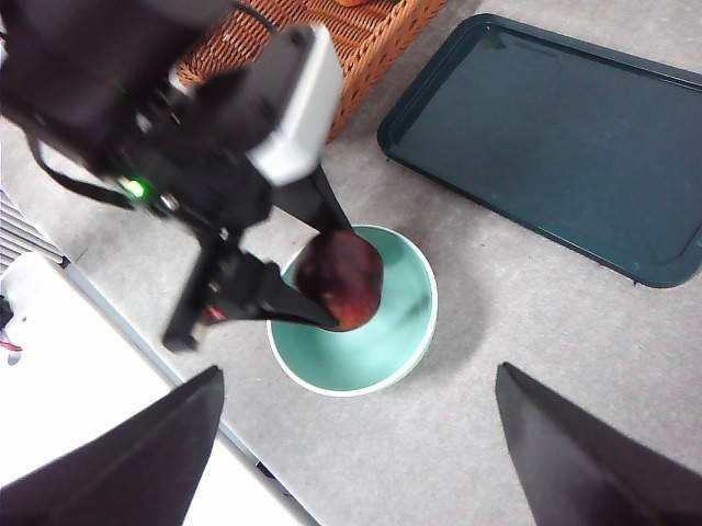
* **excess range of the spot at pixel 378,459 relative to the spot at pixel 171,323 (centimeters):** 11
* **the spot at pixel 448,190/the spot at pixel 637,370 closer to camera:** spot at pixel 637,370
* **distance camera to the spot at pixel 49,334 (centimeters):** 48
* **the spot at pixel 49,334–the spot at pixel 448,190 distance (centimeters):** 40
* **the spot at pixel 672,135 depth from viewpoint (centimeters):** 35
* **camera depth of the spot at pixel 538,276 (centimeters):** 35
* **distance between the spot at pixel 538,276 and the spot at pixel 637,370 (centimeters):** 8
